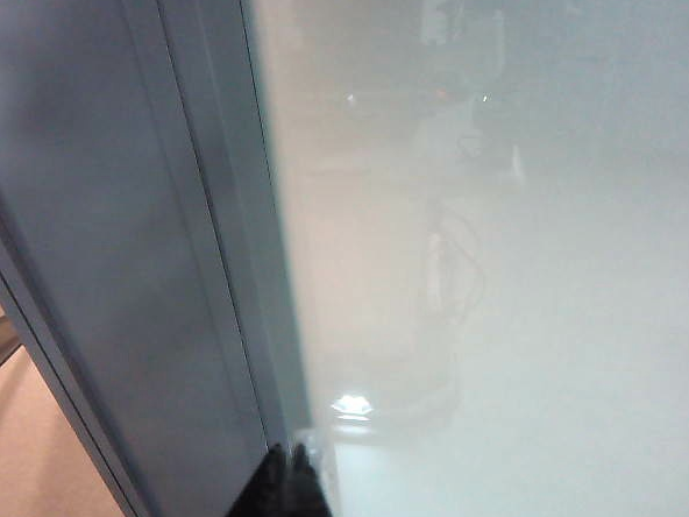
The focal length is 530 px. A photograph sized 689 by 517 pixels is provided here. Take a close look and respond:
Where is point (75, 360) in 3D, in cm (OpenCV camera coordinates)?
(-30.8, 11.6, 60.9)

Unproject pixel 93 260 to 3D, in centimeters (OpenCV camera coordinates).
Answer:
(-23.9, 0.2, 50.6)

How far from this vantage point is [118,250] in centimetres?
49.2

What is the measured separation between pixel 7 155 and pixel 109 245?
11.0cm

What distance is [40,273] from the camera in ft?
1.74

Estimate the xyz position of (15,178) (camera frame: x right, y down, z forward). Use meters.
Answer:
(-0.287, -0.070, 0.461)

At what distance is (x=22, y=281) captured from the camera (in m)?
0.54

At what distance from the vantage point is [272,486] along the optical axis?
0.09 m

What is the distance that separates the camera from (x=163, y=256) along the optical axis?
48.5 centimetres

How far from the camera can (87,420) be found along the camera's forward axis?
0.67m

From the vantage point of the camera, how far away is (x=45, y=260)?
0.52 meters

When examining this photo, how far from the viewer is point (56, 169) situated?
44.6cm

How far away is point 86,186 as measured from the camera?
452 millimetres
